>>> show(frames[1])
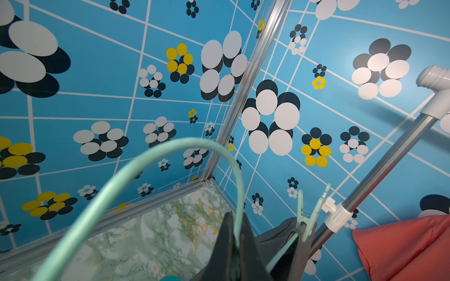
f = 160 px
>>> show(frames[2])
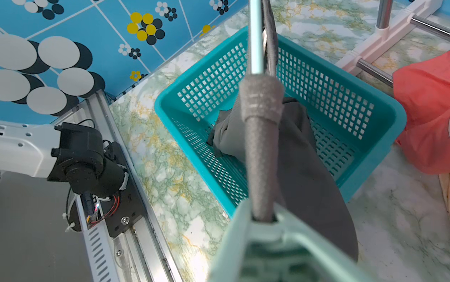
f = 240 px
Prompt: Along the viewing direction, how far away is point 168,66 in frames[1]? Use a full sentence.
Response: Point 168,66 in frames[1] sits 0.404 m from the camera.

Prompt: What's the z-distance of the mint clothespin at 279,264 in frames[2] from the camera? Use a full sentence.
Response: The distance between the lens and the mint clothespin at 279,264 in frames[2] is 0.062 m.

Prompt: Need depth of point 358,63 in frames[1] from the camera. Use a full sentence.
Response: Point 358,63 in frames[1] appears at a camera distance of 0.430 m.

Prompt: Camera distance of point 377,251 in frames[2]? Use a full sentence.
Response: From where the picture was taken, point 377,251 in frames[2] is about 0.324 m away.

